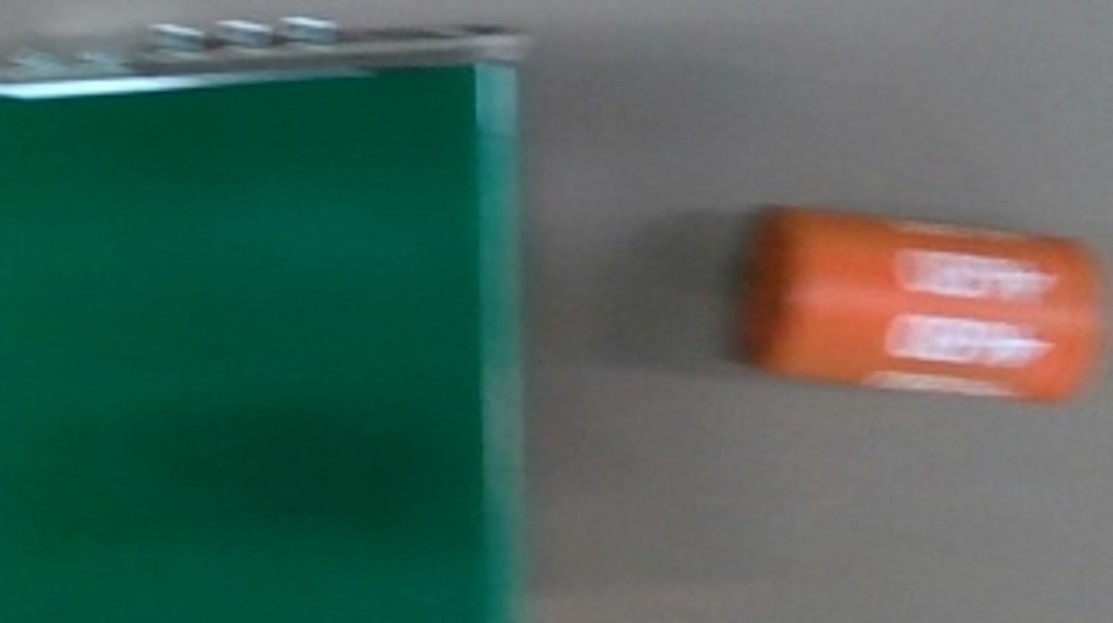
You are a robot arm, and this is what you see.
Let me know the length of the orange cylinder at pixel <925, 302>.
around 9.3 centimetres

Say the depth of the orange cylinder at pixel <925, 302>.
around 34.3 centimetres

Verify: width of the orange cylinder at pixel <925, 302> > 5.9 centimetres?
no

